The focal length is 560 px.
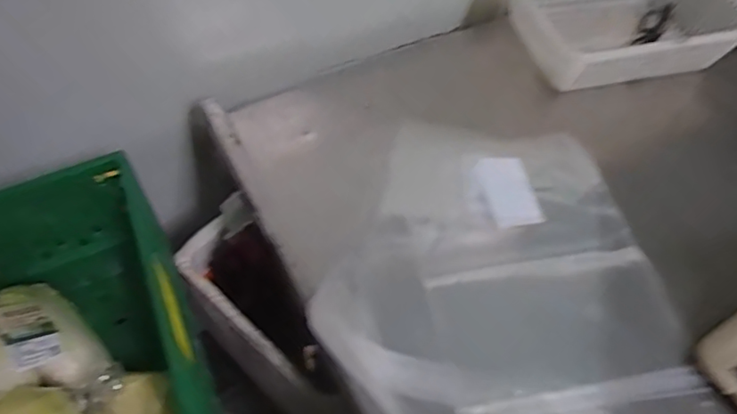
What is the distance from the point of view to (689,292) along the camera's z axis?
64.8 centimetres

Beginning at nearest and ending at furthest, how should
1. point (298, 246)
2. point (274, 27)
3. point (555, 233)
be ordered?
point (298, 246)
point (555, 233)
point (274, 27)

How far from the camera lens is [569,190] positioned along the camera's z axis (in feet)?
2.29

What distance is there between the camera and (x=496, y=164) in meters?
0.71

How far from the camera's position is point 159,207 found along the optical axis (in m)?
0.89

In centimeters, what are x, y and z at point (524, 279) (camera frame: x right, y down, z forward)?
(17.3, 8.0, 63.7)

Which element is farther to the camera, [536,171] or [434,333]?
[536,171]

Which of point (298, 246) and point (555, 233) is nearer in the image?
point (298, 246)

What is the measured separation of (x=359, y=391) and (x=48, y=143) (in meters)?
0.51

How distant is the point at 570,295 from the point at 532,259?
0.179 ft

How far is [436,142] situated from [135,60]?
386mm

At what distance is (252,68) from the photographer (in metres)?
0.79

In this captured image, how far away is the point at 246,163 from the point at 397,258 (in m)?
0.21

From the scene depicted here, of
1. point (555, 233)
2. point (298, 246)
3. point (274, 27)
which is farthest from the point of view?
point (274, 27)

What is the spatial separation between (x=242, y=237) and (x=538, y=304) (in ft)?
1.21

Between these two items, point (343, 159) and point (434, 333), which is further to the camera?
point (343, 159)

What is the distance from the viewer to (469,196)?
0.68 metres

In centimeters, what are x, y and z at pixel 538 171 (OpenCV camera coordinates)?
(21.1, -4.5, 71.2)

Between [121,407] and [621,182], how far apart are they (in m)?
0.74

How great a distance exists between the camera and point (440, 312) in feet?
2.01

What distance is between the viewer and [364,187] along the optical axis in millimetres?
680

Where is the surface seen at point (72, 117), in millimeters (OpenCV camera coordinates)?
(-369, -112, 675)

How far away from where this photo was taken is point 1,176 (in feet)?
2.34
